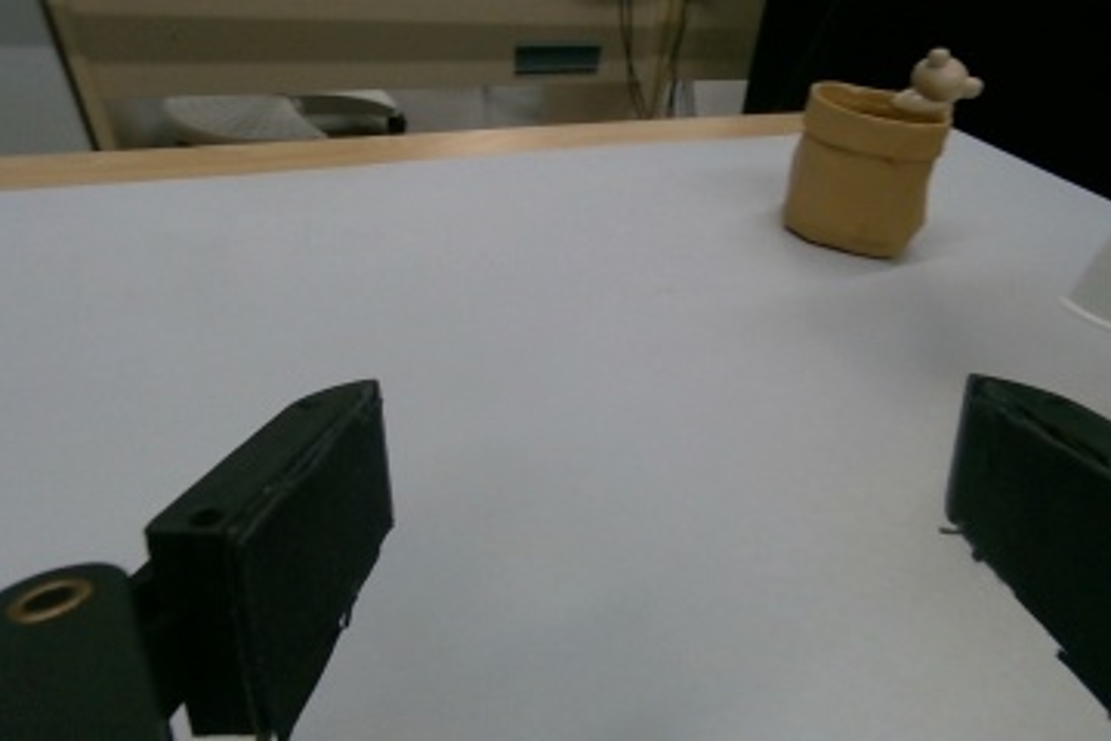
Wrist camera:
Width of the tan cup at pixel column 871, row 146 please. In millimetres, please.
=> About 70 millimetres.
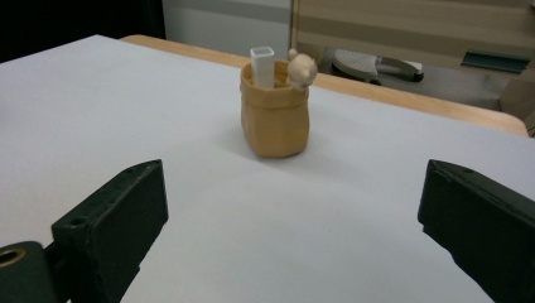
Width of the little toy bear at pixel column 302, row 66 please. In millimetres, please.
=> About 25 millimetres.
